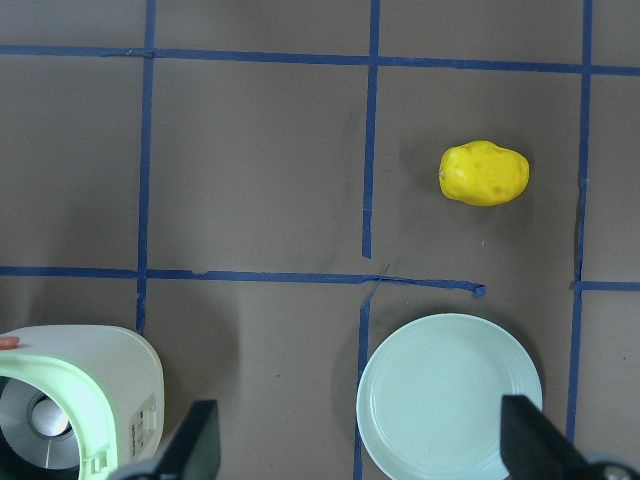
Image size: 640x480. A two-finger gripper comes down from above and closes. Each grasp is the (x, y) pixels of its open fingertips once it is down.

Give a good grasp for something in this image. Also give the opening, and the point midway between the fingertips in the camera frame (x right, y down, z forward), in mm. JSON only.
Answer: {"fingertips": [[469, 214], [490, 135]], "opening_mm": 86, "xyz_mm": [161, -65, 485]}

